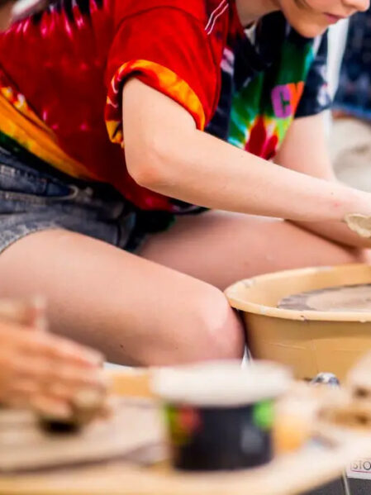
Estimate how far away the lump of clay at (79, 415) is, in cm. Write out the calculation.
Edges: (43, 431), (106, 396)
True size ≈ 6.3 cm
Size in pixels = √((106 - 43)² + (431 - 396)²) = 72 px
Focal length ≈ 1940 px
Depth = focal length × true size / size in pixels = 1940 × 6.3 / 72 = 169.8 cm
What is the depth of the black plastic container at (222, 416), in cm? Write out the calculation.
Edges: (152, 382), (291, 382)
True size ≈ 11.6 cm
Size in pixels = 291 - 152 = 139 px
Depth = focal length × true size / size in pixels = 1940 × 11.6 / 139 = 161.9 cm
